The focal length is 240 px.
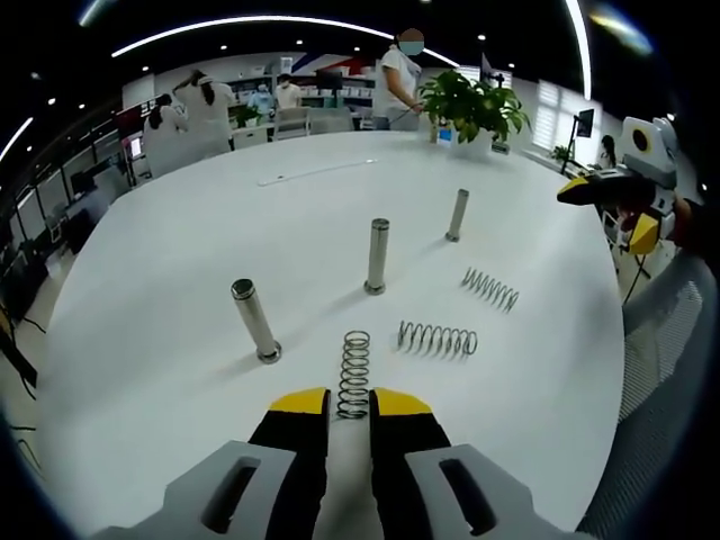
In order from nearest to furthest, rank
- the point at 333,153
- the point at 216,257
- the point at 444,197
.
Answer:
1. the point at 216,257
2. the point at 444,197
3. the point at 333,153

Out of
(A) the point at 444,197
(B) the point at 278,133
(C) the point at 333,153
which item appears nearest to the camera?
(A) the point at 444,197

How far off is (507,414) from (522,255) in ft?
0.66

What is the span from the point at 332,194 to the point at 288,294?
21.5cm

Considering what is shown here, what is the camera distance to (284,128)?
7.568ft

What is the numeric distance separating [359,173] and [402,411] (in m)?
0.43

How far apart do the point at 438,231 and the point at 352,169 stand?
0.916 ft

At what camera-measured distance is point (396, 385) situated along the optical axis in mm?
126

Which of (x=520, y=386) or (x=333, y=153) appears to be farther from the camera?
(x=333, y=153)

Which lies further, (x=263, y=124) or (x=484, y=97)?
(x=263, y=124)

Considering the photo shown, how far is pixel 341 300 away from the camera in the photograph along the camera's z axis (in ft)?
0.58

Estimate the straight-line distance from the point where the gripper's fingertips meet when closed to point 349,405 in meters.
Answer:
0.01

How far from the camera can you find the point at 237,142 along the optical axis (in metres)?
2.11

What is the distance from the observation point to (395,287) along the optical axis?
0.619 feet

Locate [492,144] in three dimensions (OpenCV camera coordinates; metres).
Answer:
(0.817, -0.804, 1.066)

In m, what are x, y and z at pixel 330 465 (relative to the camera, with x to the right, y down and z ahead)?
(-0.012, 0.091, 0.091)

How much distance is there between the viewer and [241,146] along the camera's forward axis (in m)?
2.16

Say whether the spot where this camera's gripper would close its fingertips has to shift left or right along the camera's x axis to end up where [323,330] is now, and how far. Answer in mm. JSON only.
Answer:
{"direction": "left", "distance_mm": 24}

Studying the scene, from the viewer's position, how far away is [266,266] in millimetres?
207

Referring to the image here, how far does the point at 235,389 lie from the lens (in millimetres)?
119

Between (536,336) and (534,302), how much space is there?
0.04 metres

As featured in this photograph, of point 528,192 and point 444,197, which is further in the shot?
point 528,192

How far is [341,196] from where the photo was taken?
0.33 metres

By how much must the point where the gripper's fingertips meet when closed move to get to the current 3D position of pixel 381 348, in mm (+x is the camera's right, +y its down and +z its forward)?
(14, -15, 31)

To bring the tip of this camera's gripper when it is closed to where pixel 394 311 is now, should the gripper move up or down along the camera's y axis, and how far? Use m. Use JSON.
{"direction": "up", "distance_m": 0.036}

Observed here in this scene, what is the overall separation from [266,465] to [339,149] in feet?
2.47

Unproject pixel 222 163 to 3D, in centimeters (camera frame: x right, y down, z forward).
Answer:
(-41.3, -36.5, 59.7)
